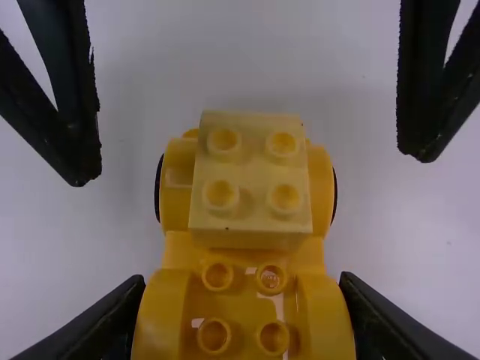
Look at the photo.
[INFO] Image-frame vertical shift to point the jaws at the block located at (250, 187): up
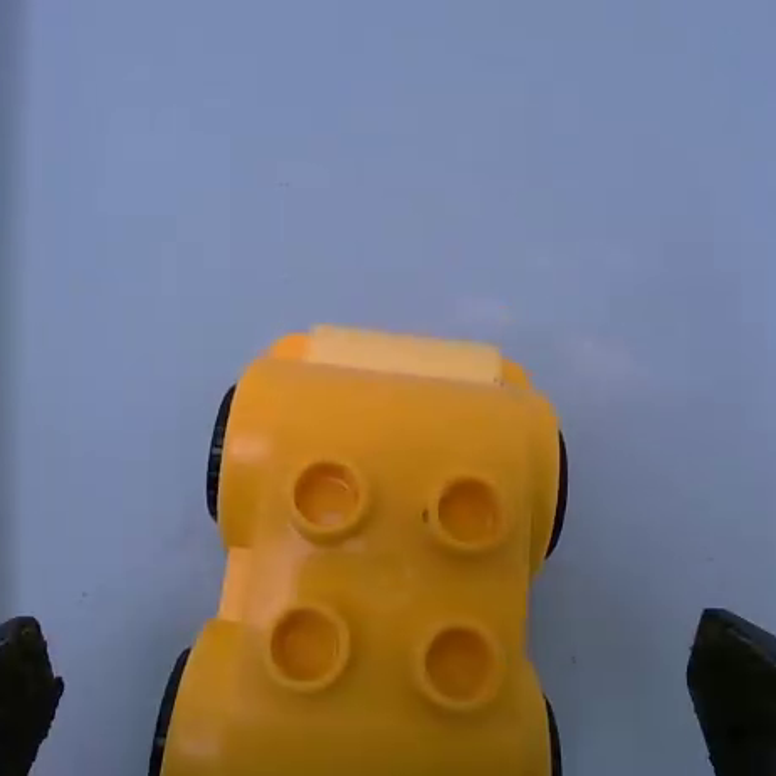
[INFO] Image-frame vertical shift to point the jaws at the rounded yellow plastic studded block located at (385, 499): up
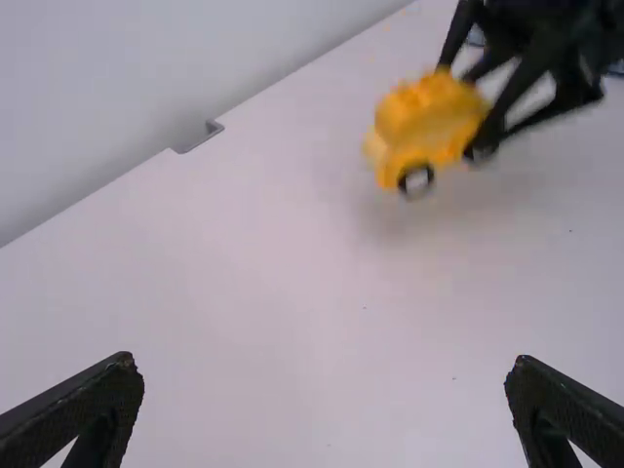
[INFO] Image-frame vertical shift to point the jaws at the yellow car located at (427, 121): up
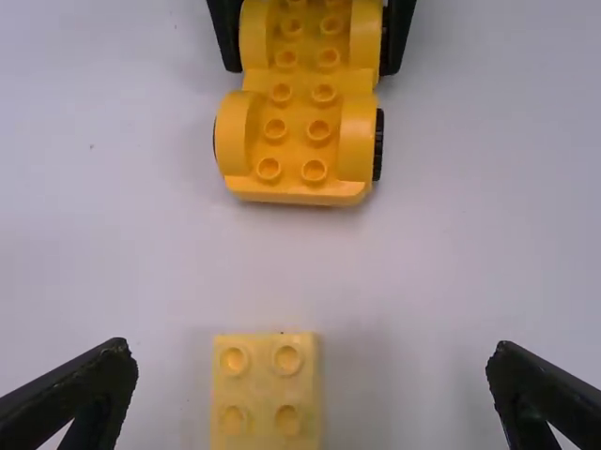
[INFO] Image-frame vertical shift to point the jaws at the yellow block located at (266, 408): down
